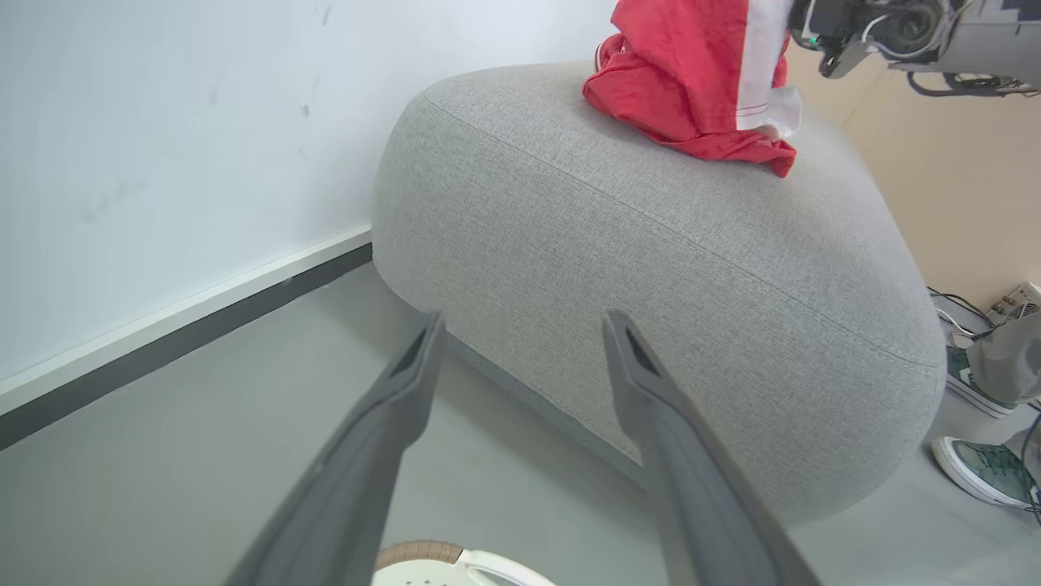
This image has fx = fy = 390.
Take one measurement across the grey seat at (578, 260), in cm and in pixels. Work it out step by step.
True span ≈ 50.8 cm
Edges: (373, 203), (944, 362)
Span in the image = √((944 - 373)² + (362 - 203)²) = 593 px
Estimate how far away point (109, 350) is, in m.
0.356
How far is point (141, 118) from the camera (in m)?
0.295
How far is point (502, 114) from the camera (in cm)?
34.3
